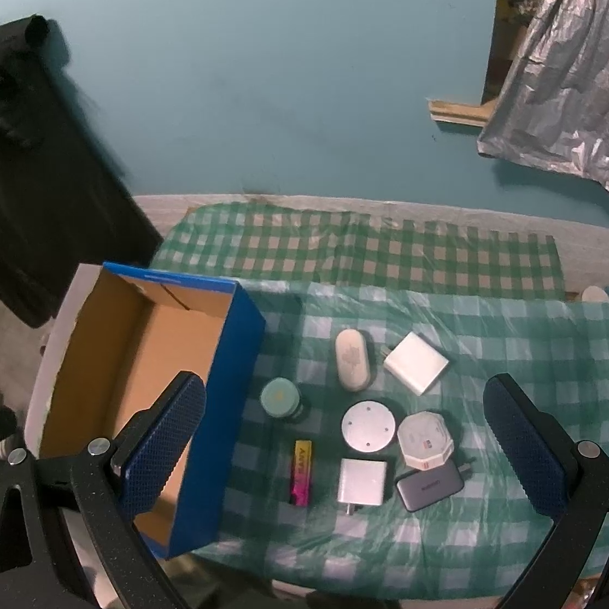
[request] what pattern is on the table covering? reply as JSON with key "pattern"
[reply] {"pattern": "checked"}
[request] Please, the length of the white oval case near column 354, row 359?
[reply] ~7.7 cm
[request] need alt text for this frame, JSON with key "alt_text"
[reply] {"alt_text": "Gripper view of small household items laid out on a cloth next to an open cardboard box"}
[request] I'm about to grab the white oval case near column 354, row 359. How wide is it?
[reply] ~3.8 cm
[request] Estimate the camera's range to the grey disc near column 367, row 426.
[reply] ~34.2 cm
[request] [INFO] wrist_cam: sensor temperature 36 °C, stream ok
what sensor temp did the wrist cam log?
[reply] The wrist cam logged a sensor temperature of 36 °C.
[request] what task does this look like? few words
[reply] sorting small items, likely into a box
